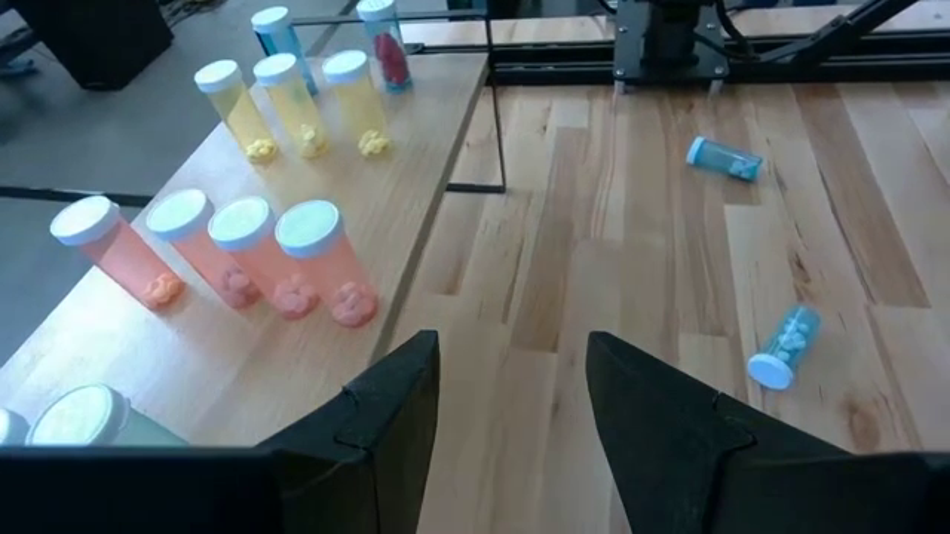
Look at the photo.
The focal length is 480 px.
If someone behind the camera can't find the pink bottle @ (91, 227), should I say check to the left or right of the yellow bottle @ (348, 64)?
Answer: left
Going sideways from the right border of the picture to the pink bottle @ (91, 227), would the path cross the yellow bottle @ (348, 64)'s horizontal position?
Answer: yes
